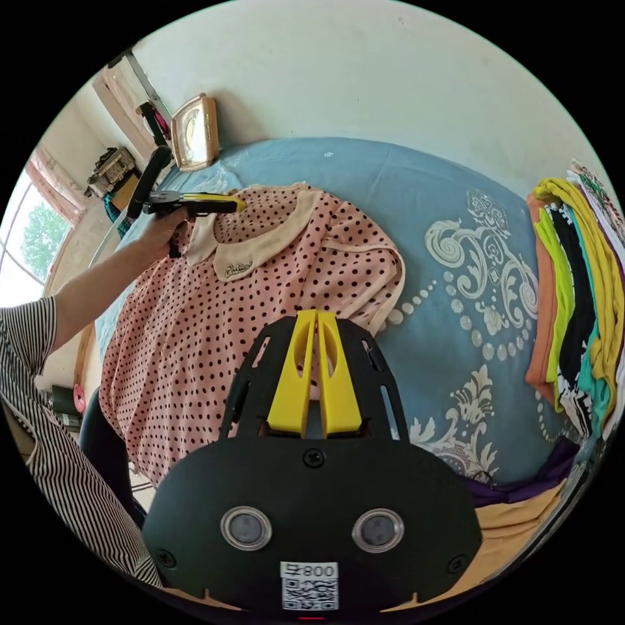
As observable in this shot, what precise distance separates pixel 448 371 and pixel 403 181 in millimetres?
388

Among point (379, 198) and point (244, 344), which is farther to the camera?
point (379, 198)

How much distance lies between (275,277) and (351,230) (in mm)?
146

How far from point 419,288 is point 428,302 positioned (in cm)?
2.4

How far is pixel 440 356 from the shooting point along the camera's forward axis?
0.20 meters

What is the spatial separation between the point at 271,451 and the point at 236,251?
353 millimetres

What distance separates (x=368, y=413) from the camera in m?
0.06

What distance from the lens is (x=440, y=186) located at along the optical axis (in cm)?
28.6

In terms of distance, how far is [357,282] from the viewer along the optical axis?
251 millimetres

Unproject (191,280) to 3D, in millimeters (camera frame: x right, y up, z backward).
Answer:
(-268, 82, -342)

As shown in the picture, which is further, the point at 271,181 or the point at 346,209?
the point at 271,181

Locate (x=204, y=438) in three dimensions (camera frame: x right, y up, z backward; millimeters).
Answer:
(-171, -188, -219)

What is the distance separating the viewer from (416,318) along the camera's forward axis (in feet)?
0.73

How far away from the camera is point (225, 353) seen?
259 mm

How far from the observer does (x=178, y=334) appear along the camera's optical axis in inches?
11.69

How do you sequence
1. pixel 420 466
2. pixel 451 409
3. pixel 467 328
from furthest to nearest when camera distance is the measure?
pixel 467 328, pixel 451 409, pixel 420 466

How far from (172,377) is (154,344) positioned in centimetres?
10.8

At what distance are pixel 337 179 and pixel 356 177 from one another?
0.04m

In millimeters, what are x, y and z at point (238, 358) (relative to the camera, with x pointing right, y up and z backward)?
(-108, -57, -246)

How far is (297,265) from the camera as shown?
10.96 inches

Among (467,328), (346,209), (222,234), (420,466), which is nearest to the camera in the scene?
(420,466)

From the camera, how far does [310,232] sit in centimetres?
28.1

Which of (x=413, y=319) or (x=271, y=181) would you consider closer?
(x=413, y=319)
